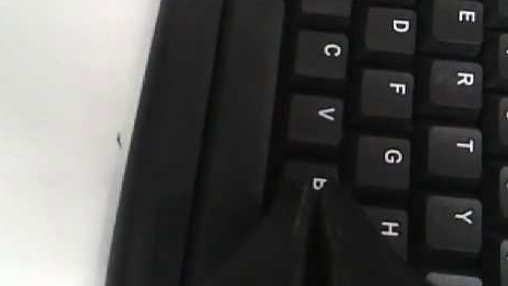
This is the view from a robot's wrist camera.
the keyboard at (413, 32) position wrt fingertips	3.0 cm to the right, 3.7 cm up and 5.1 cm forward
